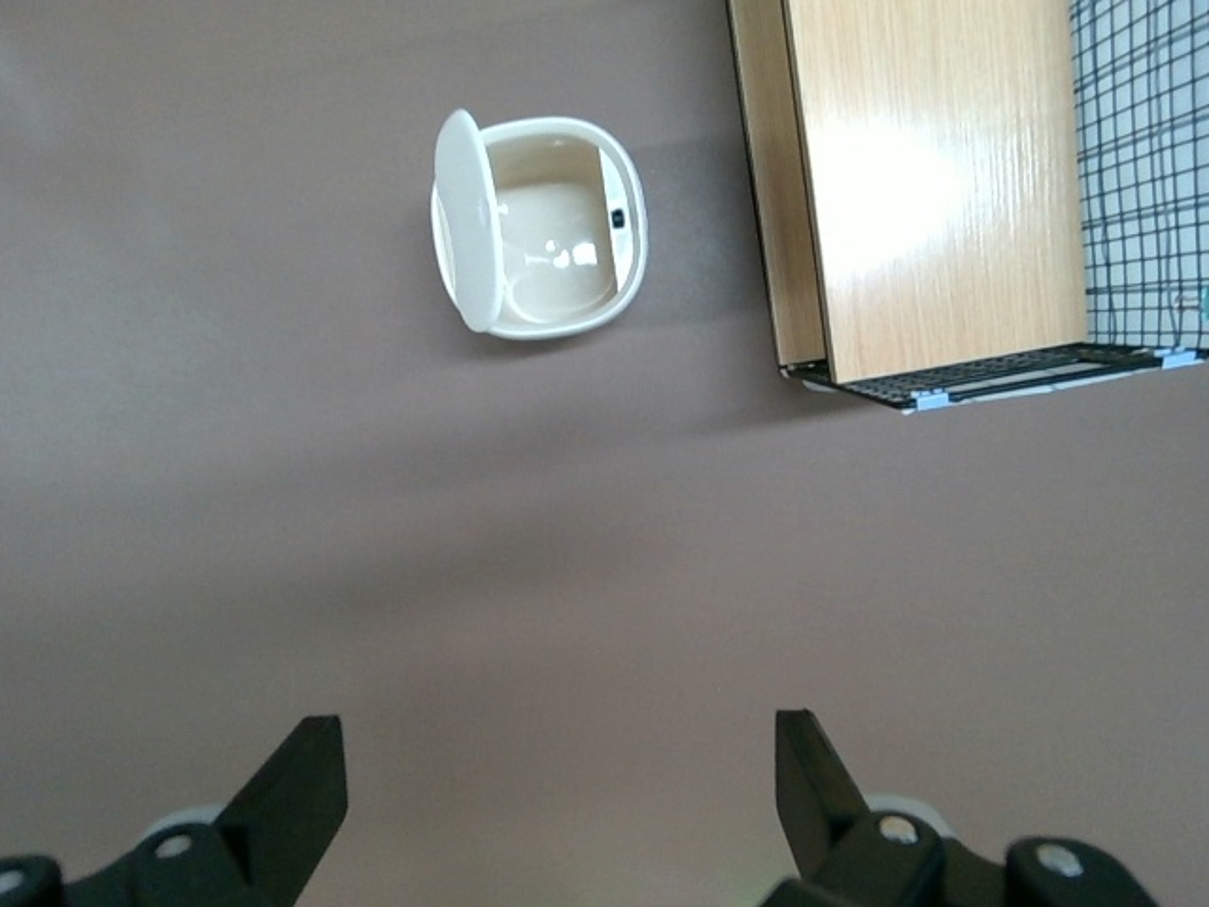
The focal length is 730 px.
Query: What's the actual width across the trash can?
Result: about 13.2 cm
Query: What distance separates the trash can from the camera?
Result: about 57.0 cm
